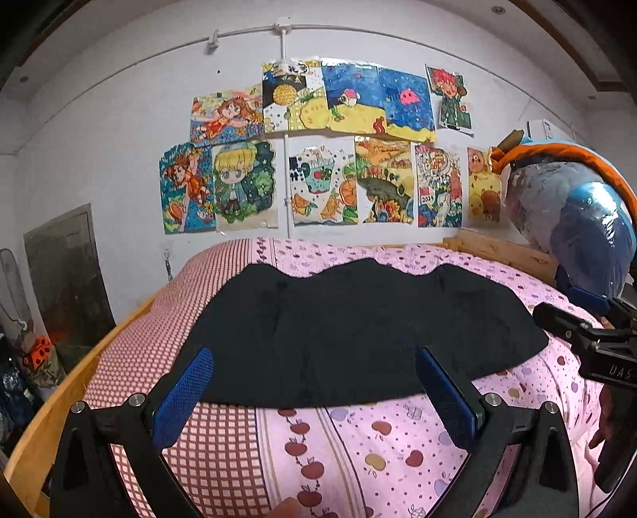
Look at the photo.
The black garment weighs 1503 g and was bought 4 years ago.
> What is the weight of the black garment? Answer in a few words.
1503 g
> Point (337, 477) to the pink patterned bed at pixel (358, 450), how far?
3.5 centimeters
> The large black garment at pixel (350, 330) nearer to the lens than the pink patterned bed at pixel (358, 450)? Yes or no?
no
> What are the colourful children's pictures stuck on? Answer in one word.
Wall
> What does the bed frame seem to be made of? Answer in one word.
Wood
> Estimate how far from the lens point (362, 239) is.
100.3 centimeters
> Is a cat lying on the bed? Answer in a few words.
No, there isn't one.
